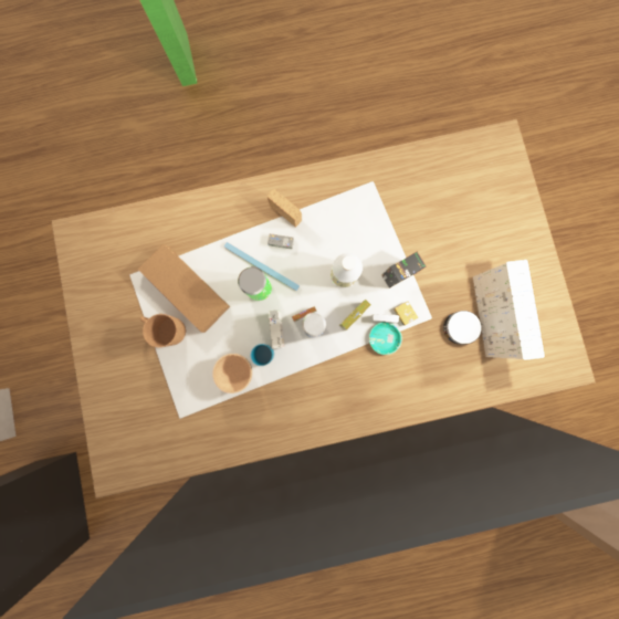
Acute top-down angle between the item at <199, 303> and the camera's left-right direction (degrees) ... 44
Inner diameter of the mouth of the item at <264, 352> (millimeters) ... 51
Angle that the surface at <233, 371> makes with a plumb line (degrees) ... 88
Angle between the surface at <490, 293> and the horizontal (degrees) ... 90
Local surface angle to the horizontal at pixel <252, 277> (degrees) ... 0
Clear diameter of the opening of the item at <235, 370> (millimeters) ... 89
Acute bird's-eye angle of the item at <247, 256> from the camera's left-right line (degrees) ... 32
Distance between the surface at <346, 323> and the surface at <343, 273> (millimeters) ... 124
